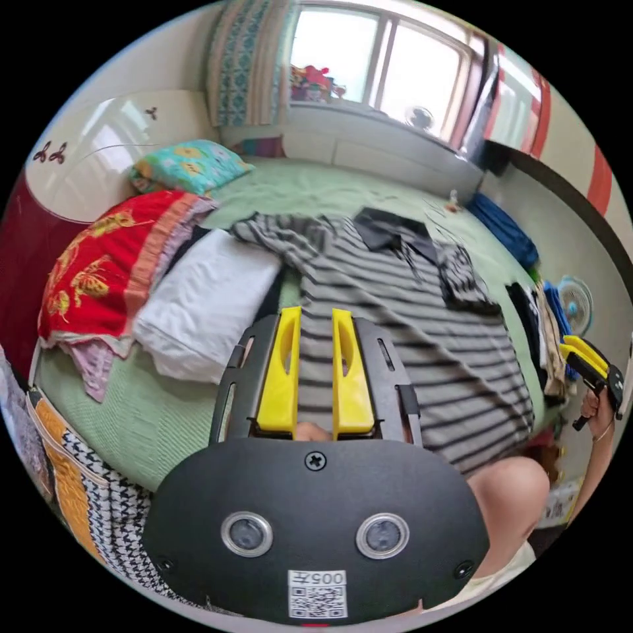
Which has the lower depth value, pixel (x=350, y=398) or pixel (x=428, y=320)?
=> Pixel (x=350, y=398)
Which has the lower depth value, pixel (x=305, y=268) or pixel (x=328, y=368)?
=> Pixel (x=328, y=368)
Which has the lower depth value, pixel (x=166, y=255) or pixel (x=479, y=268)?
=> Pixel (x=166, y=255)
Where along the depth axis is pixel (x=378, y=273), counting from the camera, in mm?
=> ~416 mm
